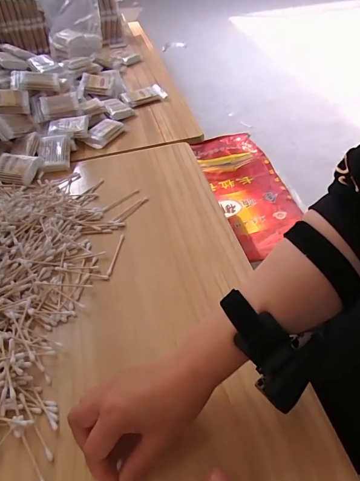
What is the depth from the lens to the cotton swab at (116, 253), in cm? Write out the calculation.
Edges: (124, 234), (107, 277)
Actual size across the view ≈ 6.2 cm
Apparent size = √((124 − 107)² + (277 − 234)²) = 46 px
Focal length ≈ 340 px
Depth = focal length × actual size ÷ apparent size = 340 × 6.2 ÷ 46 = 45.8 cm
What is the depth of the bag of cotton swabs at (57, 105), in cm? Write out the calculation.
Edges: (40, 109), (78, 102)
Actual size across the view ≈ 7.8 cm
Apparent size = √((78 − 40)² + (109 − 102)²) = 39 px
Depth = focal length × actual size ÷ apparent size = 340 × 7.8 ÷ 39 = 68.0 cm
